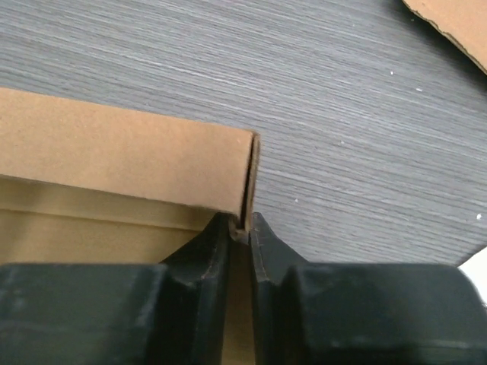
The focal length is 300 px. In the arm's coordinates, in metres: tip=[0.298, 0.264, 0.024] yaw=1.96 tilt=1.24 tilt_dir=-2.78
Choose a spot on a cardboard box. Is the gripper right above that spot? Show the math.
Cardboard box: pixel (459, 19)
Going straight down, the gripper lands at: (239, 218)
Error right in the picture ~ 0.160 m
Error up in the picture ~ 0.155 m
Picture right, in the arm's axes = (cos(yaw), sin(yaw)) = (cos(1.96), sin(1.96)) = (-0.379, 0.925)
Picture up, in the arm's axes = (-sin(yaw), cos(yaw)) = (-0.925, -0.379)
Move = error right * picture right + error up * picture up = 0.160 * (-0.379, 0.925) + 0.155 * (-0.925, -0.379) = (-0.204, 0.089) m
Target = tip + move = (0.298, 0.264) + (-0.204, 0.089) = (0.094, 0.353) m
Length of the move = sqrt((-0.204)**2 + 0.089**2) = 0.223 m
Lined up (within 0.02 m)? 0.223 >= 0.02, so no
